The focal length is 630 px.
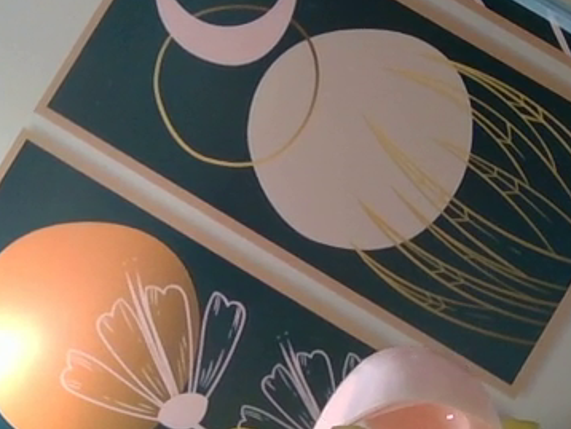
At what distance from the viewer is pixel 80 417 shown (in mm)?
697

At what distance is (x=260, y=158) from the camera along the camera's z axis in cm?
71.4

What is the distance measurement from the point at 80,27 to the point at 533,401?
659mm

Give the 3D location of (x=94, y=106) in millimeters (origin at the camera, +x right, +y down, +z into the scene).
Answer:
(-217, -123, 720)

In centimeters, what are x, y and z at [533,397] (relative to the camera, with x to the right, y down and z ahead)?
(27.3, 20.2, 68.3)

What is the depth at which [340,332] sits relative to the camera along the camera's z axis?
0.699 metres

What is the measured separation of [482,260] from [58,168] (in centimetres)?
48.9

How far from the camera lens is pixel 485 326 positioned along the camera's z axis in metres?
0.695

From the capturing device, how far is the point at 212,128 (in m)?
0.717

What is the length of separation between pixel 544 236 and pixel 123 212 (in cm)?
47.3

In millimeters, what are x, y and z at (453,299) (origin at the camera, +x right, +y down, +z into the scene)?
(187, 94, 699)

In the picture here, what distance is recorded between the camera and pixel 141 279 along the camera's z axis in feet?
2.317

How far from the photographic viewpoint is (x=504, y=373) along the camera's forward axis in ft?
2.266

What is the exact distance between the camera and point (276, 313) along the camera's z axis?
0.702 meters

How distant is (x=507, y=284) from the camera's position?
698mm

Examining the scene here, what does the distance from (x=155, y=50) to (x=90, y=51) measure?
7.5 cm

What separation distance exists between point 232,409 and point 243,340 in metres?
0.077

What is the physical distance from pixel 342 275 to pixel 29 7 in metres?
0.471
